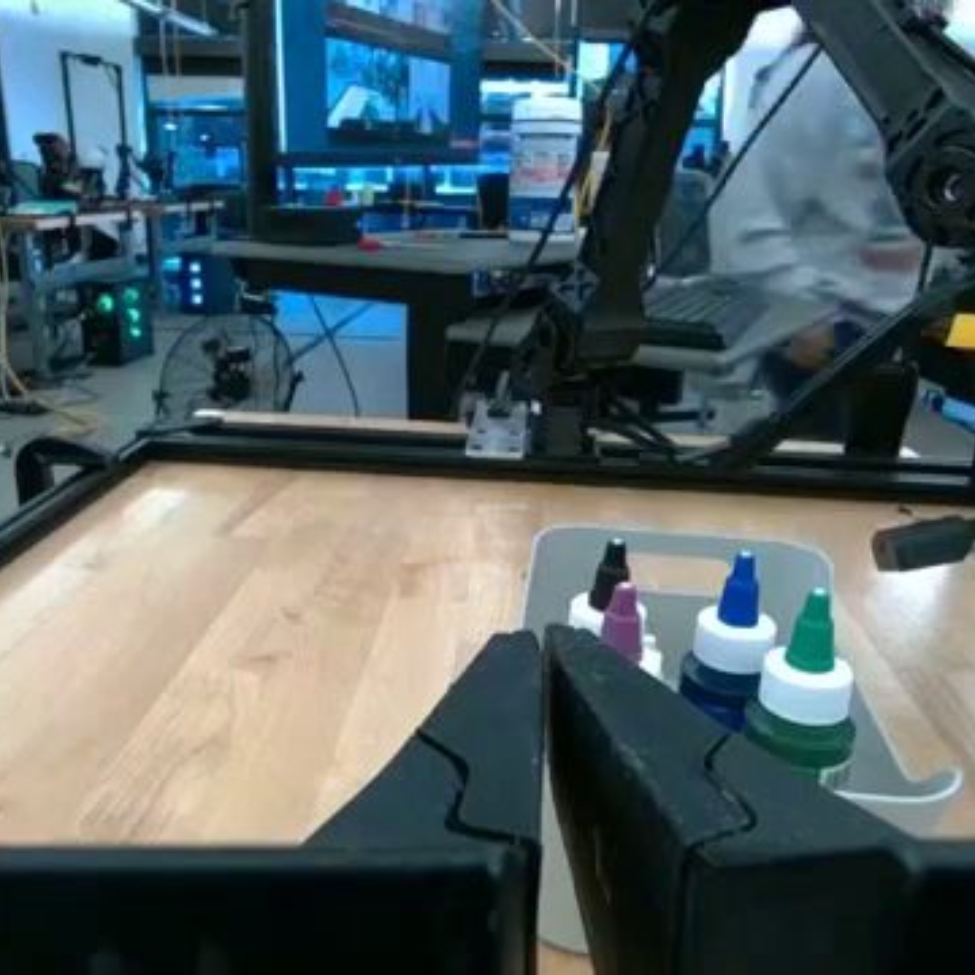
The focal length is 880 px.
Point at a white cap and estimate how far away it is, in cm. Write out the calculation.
Pixel: (803, 694)
Opposite edges: (762, 681), (851, 695)
Span in pixels = √((851 - 762)² + (695 - 681)²) = 90 px
Physical span ≈ 2.7 cm
Distance from the camera = focal length · physical span / span in pixels = 880 · 2.7 / 90 = 26.4 cm
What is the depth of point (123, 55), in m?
4.623
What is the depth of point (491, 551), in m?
0.608
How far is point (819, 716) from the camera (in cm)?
27.6
